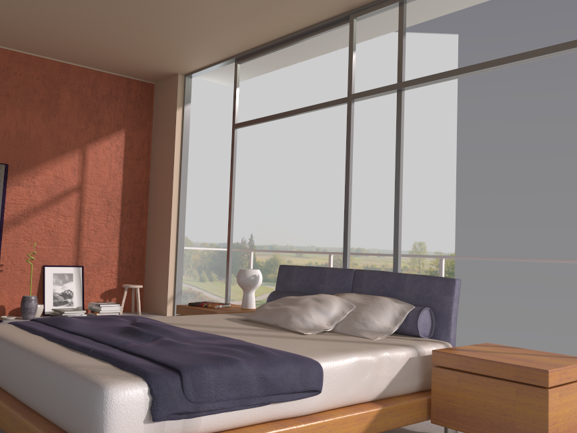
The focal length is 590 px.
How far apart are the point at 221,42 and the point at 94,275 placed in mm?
3072

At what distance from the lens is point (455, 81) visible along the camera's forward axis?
24.6m

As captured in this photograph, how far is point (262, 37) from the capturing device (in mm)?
5796

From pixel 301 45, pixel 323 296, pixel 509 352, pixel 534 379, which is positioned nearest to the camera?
pixel 534 379

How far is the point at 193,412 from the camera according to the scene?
2306 millimetres

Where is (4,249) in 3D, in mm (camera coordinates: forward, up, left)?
(6220, -349, 3035)

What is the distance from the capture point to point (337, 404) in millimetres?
2867

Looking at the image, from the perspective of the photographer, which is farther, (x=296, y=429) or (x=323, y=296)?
(x=323, y=296)

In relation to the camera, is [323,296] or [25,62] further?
[25,62]

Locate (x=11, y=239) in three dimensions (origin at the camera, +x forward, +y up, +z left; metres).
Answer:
(6.27, -0.24, 2.98)

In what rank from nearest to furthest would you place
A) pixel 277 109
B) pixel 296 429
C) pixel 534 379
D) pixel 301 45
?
pixel 296 429 < pixel 534 379 < pixel 301 45 < pixel 277 109

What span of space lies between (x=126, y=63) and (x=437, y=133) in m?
19.5

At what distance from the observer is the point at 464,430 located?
304 cm

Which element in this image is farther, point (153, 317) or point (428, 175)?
point (428, 175)

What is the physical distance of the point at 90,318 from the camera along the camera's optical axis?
3710 mm

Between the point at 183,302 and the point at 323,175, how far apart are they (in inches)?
299

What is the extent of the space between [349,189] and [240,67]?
99.5 inches

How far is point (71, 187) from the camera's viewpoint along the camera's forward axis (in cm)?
672

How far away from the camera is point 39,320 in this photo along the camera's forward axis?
357 centimetres

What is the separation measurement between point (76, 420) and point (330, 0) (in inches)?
153

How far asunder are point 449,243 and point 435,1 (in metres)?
20.2

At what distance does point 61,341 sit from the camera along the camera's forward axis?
2863 millimetres

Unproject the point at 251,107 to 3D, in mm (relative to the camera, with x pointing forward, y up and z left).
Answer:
(24181, 4486, 1534)
